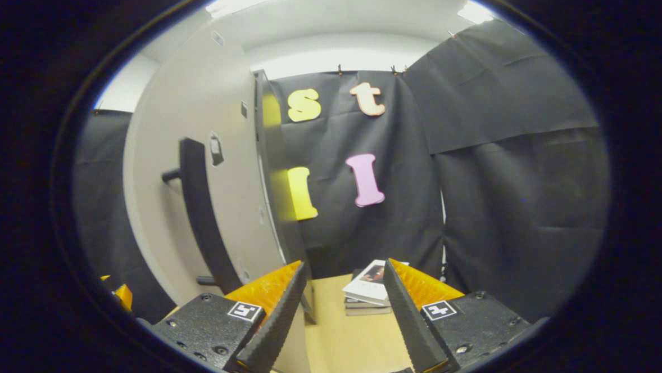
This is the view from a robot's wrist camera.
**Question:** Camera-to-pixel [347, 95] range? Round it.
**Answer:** 1.02 meters

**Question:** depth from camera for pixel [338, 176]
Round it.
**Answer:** 0.98 meters

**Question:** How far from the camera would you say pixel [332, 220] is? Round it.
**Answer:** 0.95 meters

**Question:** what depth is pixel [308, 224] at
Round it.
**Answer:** 0.93 meters

